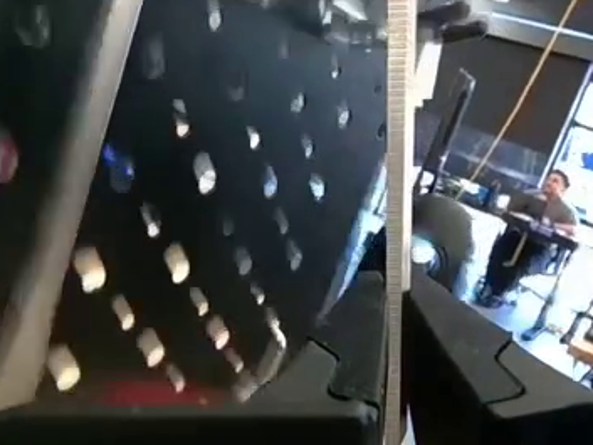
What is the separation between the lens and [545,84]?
3188mm

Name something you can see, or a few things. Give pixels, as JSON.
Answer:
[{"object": "thin metal shaft", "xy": [392, 150]}]

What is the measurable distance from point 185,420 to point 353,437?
11mm

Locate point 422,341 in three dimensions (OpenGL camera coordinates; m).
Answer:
(0.019, -0.017, -0.079)

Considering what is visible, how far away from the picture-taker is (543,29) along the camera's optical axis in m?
3.236

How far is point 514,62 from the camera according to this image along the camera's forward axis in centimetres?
329.2

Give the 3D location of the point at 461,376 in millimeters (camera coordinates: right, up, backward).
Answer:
(20, -18, -64)

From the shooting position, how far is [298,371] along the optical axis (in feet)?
0.223

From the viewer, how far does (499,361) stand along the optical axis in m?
0.067

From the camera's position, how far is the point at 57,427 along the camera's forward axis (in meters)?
0.037

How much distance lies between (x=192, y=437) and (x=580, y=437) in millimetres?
27

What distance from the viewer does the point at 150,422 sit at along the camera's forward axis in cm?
3.6

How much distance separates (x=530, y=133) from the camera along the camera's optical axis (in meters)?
3.191
